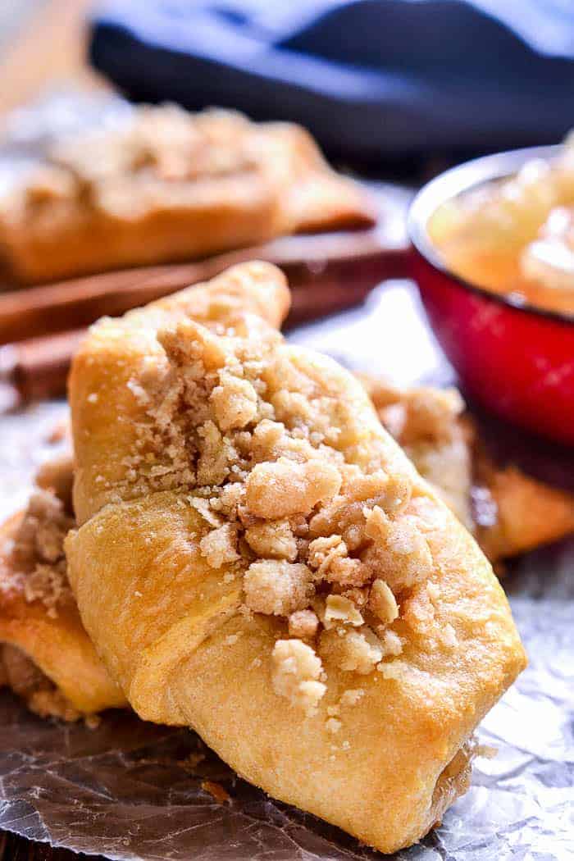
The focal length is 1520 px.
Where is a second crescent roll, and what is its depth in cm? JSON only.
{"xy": [277, 565], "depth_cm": 24.0}
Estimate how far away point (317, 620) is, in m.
0.239
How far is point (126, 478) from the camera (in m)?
0.259
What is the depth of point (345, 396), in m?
0.270
